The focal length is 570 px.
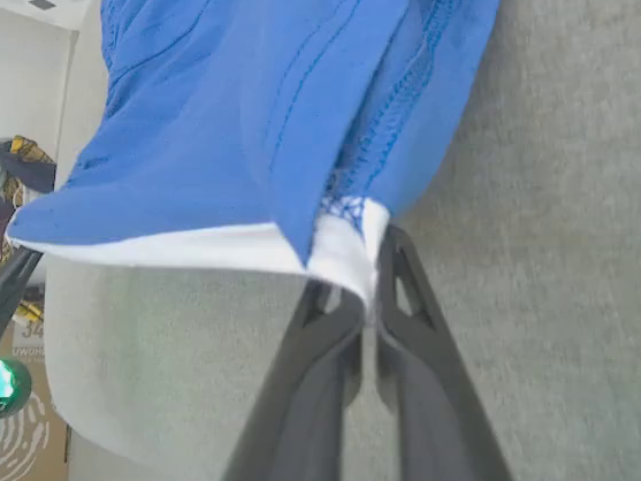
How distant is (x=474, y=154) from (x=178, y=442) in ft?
0.83

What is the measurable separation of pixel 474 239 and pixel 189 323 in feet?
0.65

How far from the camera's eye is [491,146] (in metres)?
0.16

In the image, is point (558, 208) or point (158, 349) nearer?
point (558, 208)

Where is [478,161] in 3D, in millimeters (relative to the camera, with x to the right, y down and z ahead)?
(47, -23, 165)

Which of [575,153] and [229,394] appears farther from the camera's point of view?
[229,394]

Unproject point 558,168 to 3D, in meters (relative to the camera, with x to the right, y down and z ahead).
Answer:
(0.062, -0.019, 0.145)

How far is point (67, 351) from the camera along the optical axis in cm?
53.2

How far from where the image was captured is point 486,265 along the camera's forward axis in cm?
16.3

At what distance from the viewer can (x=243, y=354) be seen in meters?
0.28

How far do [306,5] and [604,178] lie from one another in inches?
3.65

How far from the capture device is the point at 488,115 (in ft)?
0.53

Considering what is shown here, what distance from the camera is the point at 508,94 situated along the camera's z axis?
0.513 feet

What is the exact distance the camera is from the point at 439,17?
155 millimetres

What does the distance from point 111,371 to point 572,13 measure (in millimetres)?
395

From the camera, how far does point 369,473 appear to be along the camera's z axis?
201mm

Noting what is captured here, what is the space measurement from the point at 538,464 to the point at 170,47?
0.26 meters

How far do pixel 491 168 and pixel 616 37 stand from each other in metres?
0.05

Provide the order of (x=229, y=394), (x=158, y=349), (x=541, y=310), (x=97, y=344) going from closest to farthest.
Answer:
(x=541, y=310)
(x=229, y=394)
(x=158, y=349)
(x=97, y=344)

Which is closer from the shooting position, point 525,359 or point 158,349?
point 525,359

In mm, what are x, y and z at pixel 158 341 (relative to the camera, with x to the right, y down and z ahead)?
(-98, 61, 358)

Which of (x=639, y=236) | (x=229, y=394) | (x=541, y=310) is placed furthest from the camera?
(x=229, y=394)

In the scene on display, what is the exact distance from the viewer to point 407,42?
14.3cm
